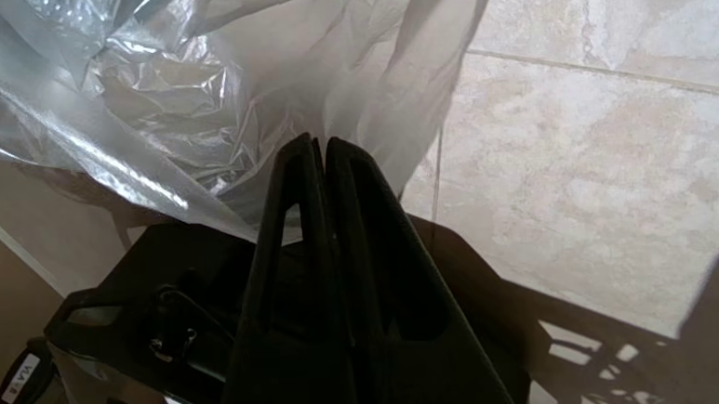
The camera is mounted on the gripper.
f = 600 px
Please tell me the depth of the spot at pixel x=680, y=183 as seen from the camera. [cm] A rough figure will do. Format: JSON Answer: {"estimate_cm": 45}
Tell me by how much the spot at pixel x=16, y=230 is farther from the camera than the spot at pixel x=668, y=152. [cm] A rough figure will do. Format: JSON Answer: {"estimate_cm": 61}
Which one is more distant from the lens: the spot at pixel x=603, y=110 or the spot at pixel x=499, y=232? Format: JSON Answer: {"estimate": "spot at pixel x=499, y=232"}
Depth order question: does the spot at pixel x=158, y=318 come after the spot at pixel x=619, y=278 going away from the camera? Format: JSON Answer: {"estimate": false}
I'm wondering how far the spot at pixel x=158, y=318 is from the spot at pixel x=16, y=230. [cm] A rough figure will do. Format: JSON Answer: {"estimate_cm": 76}
